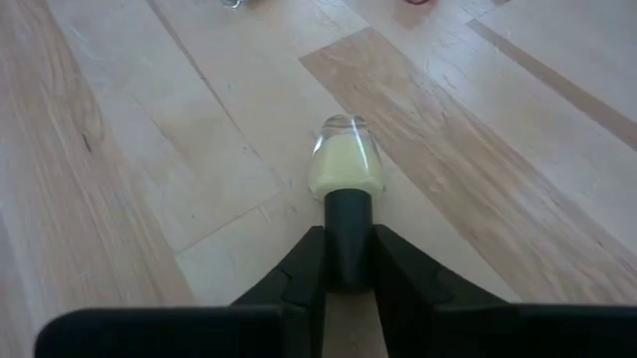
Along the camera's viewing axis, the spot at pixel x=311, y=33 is 16.6 cm out.
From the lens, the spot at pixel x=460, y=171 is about 13.0 cm away.
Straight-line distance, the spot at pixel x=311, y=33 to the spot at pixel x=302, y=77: 3.1 cm.
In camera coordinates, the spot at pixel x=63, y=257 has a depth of 11.0 cm.
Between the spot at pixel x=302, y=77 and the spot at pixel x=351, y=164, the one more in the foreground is the spot at pixel x=351, y=164.
